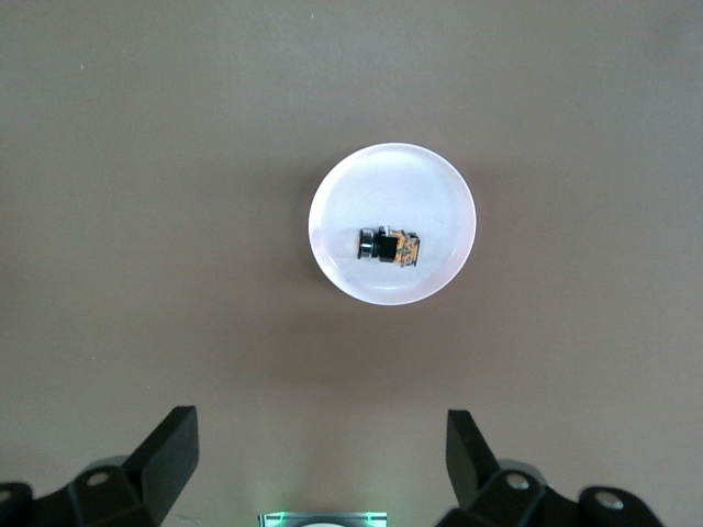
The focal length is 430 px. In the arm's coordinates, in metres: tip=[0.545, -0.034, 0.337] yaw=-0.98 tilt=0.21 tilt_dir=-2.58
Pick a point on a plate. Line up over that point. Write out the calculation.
Plate: at (399, 186)
Where the gripper would land: (342, 223)
Gap right in the picture ≈ 0.063 m
Gap up in the picture ≈ 0.041 m
Picture right, in the arm's axes = (cos(yaw), sin(yaw)) = (cos(-0.98), sin(-0.98)) = (0.557, -0.830)
Picture up, in the arm's axes = (-sin(yaw), cos(yaw)) = (0.830, 0.557)
Move = gap right × picture right + gap up × picture up = 0.063 × (0.557, -0.830) + 0.041 × (0.830, 0.557) = (0.069, -0.029) m
New position = tip + move = (0.545, -0.034) + (0.069, -0.029) = (0.614, -0.063) m
Distance to move = √(0.069² + (-0.029)²) = 0.075 m
Already lined up (within 0.02 m)? 0.075 ≥ 0.02, so no
